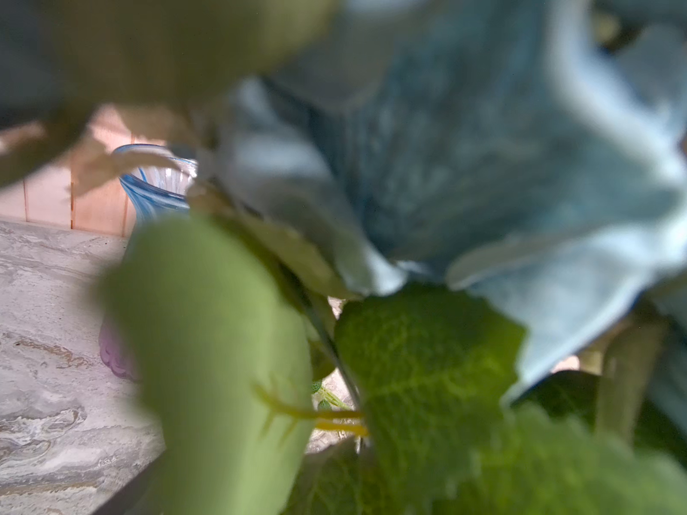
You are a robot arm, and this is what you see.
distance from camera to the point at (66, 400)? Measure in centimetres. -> I'd estimate 28.8 centimetres.
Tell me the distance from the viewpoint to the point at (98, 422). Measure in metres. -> Roughly 0.283 metres.
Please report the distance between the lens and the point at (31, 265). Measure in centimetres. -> About 39.0 centimetres.
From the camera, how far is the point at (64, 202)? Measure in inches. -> I'd estimate 18.7 inches.
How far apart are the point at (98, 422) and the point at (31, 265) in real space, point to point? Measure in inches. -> Straight line: 9.4 inches.
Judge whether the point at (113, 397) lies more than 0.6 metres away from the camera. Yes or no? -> No
